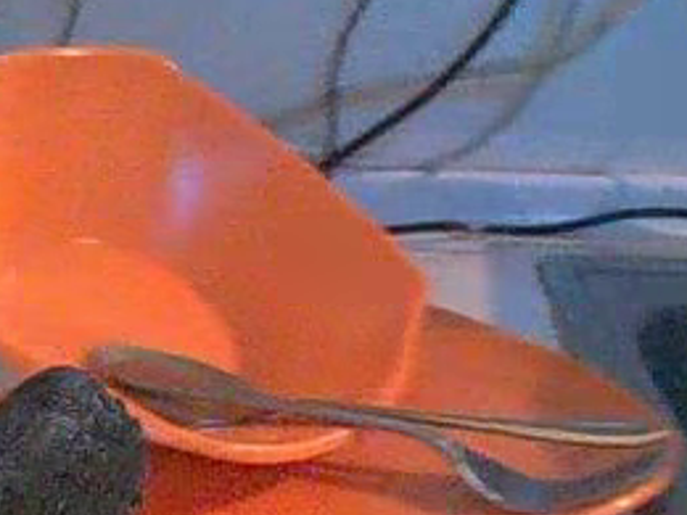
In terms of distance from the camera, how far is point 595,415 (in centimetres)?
37.7

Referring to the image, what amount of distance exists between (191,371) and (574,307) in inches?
9.20

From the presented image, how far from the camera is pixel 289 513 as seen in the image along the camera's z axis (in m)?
0.317

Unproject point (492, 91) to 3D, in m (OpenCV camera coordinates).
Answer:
(0.088, -0.097, 0.639)

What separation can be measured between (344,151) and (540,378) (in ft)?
0.745

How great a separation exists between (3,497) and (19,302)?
0.996ft

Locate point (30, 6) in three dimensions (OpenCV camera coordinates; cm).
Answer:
(-18.3, -14.6, 64.3)

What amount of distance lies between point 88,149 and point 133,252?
0.043 m

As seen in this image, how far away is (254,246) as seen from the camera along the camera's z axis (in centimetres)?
43.6

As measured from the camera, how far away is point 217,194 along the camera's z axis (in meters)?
0.439

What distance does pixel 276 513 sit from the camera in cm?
31.7

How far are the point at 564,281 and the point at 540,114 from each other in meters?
0.124

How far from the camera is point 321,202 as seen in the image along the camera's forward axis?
1.450 feet

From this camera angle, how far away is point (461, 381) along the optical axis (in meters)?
0.411

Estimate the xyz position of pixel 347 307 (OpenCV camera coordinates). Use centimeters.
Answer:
(0.1, 2.0, 41.5)

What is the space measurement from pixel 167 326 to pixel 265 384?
0.046 metres

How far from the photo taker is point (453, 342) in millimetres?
448

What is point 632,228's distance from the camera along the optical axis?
656 millimetres
